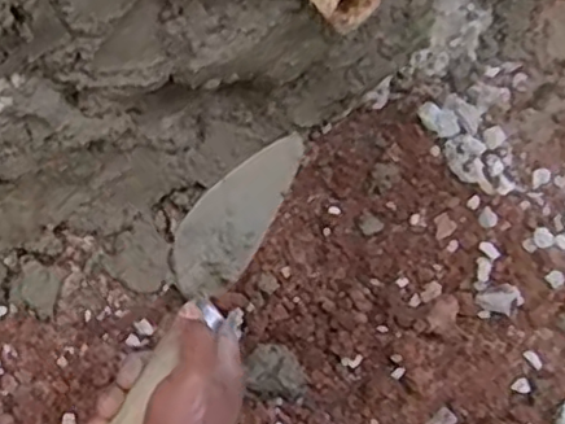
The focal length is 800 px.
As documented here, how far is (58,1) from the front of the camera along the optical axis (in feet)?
1.961

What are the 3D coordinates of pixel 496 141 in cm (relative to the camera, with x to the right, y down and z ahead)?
(22.9, -7.2, 91.9)

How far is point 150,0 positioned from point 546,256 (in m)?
0.487

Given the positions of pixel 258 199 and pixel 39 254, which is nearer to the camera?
pixel 258 199

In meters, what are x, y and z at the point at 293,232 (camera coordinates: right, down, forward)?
(0.010, 0.023, 0.865)

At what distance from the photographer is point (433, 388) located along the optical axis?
803 mm

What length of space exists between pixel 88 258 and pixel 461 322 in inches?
15.33

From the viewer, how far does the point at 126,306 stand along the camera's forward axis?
80.8 centimetres

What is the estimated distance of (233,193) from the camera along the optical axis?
1.822 feet

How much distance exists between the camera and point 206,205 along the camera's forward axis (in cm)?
54.4

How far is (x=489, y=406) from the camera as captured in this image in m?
0.798

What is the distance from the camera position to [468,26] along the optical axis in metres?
0.907

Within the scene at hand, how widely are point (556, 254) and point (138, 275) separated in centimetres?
43.9

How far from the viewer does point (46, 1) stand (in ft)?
1.908

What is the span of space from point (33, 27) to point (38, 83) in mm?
69

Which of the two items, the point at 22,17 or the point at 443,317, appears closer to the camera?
the point at 22,17

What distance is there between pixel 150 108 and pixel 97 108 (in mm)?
62

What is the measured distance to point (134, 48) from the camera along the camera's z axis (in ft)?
2.248

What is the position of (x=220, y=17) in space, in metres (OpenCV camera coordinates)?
(-0.054, -0.161, 0.696)

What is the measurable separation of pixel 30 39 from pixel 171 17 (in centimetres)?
13.4
